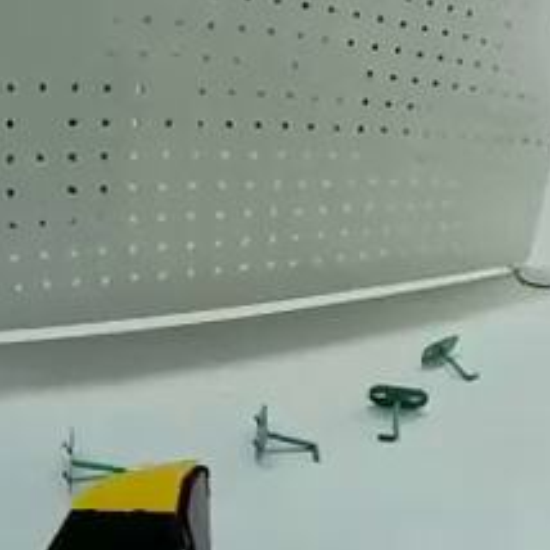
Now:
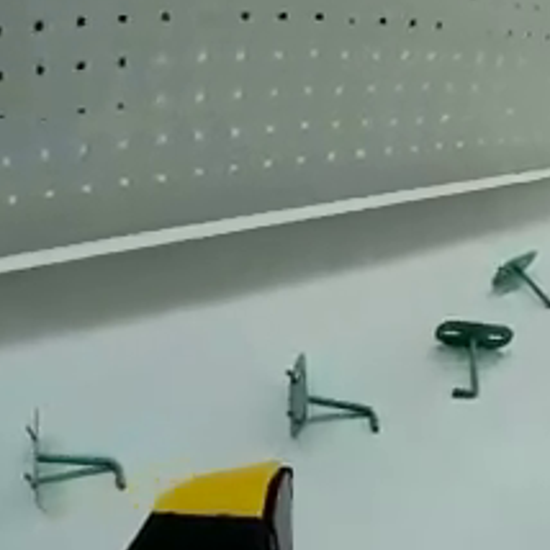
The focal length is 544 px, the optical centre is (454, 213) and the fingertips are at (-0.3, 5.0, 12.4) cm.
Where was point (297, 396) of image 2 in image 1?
[261, 433]
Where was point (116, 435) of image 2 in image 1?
[127, 453]
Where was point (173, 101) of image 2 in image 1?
[163, 218]
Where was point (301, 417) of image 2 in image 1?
[263, 448]
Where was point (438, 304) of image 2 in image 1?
[374, 375]
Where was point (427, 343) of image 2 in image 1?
[364, 403]
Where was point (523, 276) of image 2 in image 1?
[446, 356]
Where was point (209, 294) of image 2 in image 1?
[192, 365]
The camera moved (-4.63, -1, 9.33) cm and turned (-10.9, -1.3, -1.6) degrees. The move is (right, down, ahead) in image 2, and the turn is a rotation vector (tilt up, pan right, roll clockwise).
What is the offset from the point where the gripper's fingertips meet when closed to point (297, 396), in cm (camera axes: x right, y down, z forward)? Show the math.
Match in image 1: (261, 433)
Lens distortion: too large to triangulate
Depth ≈ 23.7 cm
Right of the camera ≈ -7.4 cm
Down from the camera ≈ 8.5 cm
From the fingertips = (right, down, depth) - fingertips = (-7.4, 8.5, 23.7) - (-0.3, 5.0, 12.4) = (-7.1, 3.5, 11.3) cm
Would closing now pinch that exact spot? no
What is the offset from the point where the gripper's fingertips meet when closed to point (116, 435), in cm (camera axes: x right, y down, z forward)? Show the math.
Match in image 1: (127, 453)
Lens distortion: too large to triangulate
Depth ≈ 19.9 cm
Right of the camera ≈ -15.5 cm
Down from the camera ≈ 10.1 cm
From the fingertips = (right, down, depth) - fingertips = (-15.5, 10.1, 19.9) - (-0.3, 5.0, 12.4) = (-15.2, 5.1, 7.5) cm
Would closing now pinch that exact spot? no
